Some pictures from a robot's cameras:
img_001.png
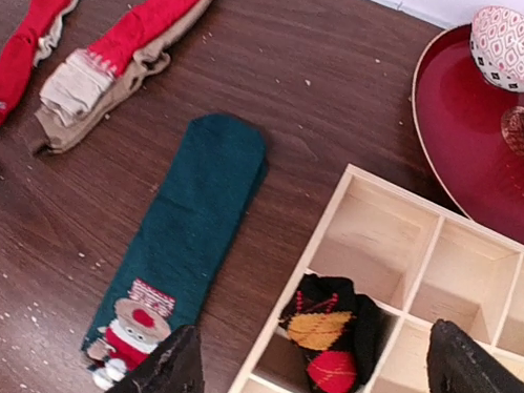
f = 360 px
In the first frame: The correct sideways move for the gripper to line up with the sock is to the left.
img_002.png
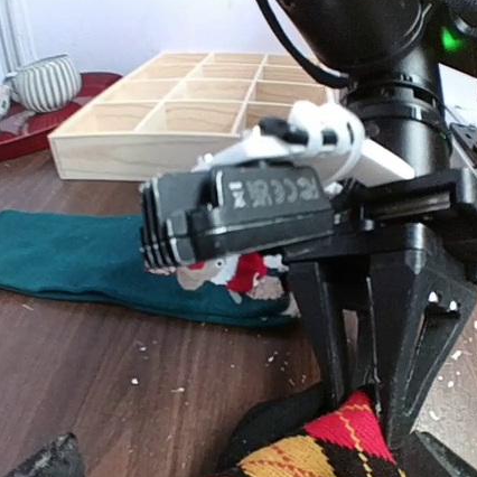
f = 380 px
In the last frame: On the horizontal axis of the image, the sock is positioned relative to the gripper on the left.
